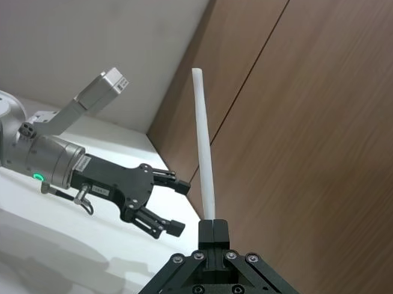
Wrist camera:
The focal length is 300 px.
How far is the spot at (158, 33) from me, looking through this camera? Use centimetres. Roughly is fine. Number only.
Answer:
88
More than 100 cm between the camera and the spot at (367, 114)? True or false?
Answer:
False.
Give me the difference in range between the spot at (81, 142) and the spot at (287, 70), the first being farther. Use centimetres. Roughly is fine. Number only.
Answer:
16
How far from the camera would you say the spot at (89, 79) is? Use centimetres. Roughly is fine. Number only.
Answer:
87
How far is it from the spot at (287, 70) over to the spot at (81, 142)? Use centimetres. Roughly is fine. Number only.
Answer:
52
